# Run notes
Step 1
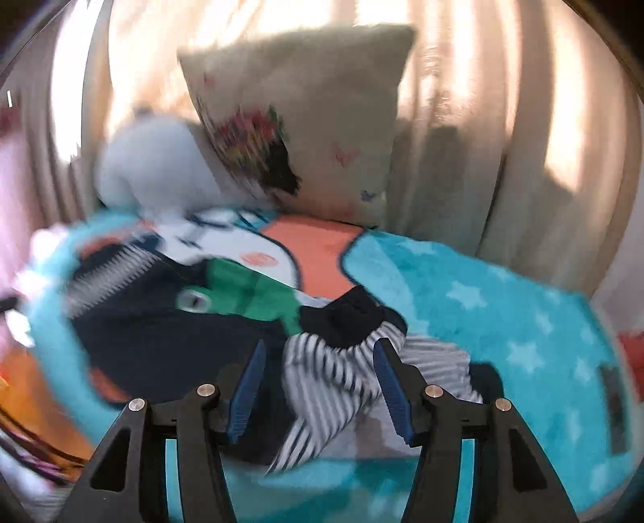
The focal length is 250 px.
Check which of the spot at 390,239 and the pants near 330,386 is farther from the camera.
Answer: spot at 390,239
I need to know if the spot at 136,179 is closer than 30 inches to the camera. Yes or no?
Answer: Yes.
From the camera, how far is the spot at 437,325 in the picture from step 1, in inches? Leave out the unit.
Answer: 9.0
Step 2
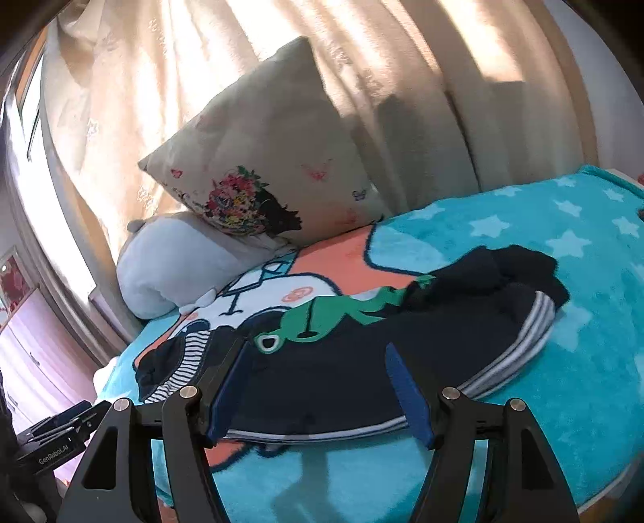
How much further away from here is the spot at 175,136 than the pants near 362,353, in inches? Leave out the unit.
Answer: 5.5
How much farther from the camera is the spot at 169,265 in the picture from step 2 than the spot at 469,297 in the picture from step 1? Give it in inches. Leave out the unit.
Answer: 5.8
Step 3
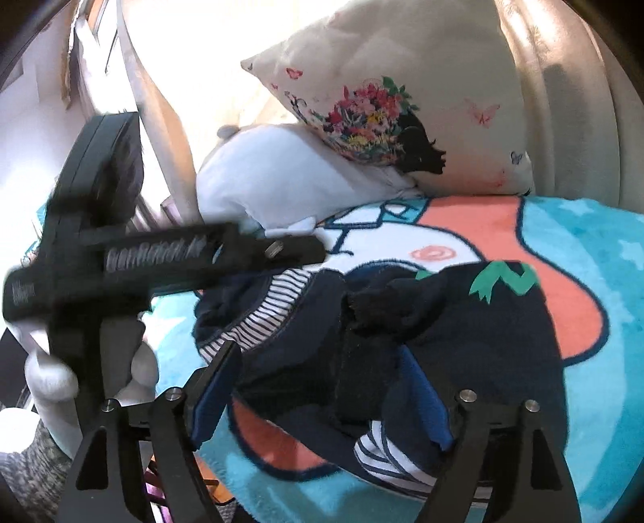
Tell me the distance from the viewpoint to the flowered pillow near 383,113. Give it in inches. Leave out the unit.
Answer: 9.2
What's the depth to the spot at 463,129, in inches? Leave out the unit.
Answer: 8.0
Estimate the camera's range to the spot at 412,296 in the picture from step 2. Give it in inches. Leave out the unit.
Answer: 7.6
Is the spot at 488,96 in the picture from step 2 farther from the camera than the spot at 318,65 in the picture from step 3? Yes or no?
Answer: Yes.
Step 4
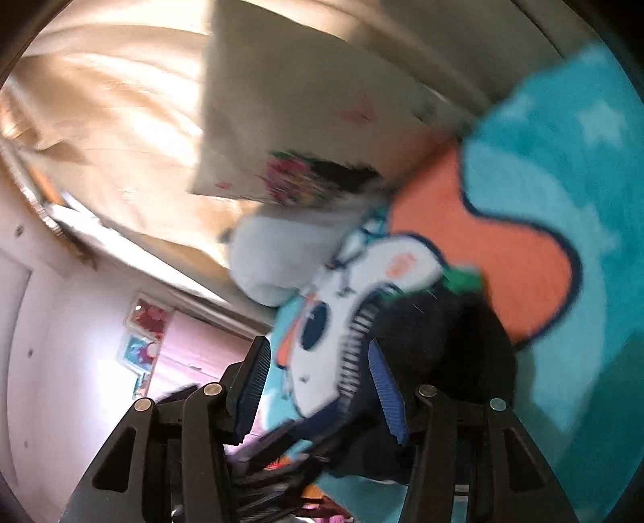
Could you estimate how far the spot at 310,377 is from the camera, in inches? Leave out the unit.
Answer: 13.1
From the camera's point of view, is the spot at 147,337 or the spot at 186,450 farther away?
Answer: spot at 147,337
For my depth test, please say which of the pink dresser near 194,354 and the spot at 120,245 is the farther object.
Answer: pink dresser near 194,354
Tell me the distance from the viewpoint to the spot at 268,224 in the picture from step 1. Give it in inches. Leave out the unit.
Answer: 14.3
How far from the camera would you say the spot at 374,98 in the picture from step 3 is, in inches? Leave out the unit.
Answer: 8.7
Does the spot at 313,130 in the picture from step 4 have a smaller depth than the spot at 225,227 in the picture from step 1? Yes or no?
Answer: Yes.
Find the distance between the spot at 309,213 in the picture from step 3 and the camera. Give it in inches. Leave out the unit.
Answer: 15.0
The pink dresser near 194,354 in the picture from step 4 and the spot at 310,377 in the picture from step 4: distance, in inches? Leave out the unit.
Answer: 68.4
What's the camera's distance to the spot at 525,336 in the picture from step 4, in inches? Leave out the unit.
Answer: 4.1
